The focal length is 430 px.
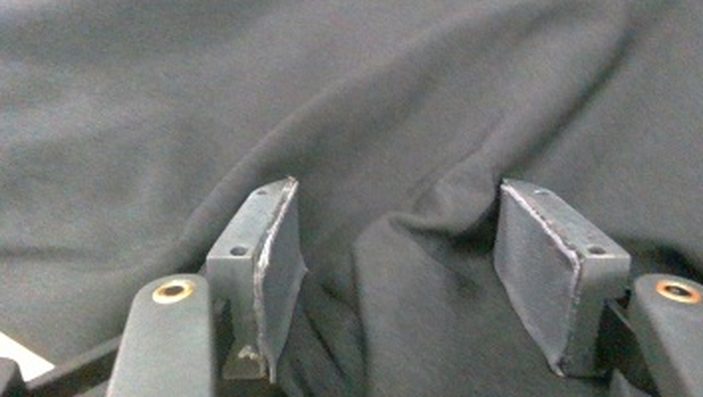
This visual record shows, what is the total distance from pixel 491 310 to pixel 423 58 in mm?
82

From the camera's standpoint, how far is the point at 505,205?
98mm

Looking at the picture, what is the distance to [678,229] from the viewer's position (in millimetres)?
110

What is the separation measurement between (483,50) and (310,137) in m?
0.066

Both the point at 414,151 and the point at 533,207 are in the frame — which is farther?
the point at 414,151

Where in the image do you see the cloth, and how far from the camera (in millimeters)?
(414,276), 104 millimeters

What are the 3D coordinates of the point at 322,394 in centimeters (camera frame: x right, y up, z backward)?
(-0.6, -4.2, -9.4)

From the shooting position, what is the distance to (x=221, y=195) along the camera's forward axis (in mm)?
118

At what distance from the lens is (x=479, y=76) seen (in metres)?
0.138

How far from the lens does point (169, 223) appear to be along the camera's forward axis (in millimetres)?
119

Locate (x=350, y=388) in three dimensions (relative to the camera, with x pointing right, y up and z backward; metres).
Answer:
(0.000, -0.041, -0.095)

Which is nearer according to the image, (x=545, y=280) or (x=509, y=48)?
(x=545, y=280)

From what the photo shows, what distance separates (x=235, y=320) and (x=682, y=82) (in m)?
0.154

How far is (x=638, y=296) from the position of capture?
63mm

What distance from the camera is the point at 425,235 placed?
115mm

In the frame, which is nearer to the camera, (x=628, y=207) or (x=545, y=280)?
(x=545, y=280)

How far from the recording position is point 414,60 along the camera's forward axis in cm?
13.8
